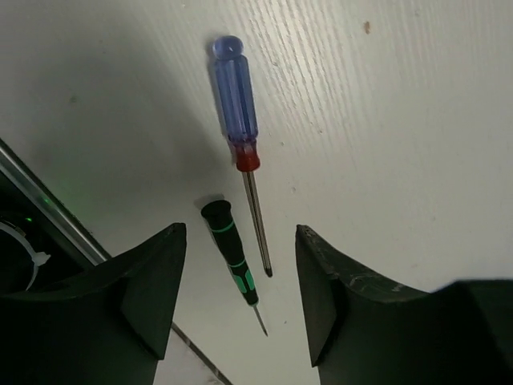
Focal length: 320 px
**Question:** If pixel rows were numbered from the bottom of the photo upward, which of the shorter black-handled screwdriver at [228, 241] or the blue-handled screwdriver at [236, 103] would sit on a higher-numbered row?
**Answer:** the blue-handled screwdriver

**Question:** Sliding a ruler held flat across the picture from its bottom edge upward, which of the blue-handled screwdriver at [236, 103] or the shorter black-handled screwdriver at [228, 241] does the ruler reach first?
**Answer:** the shorter black-handled screwdriver

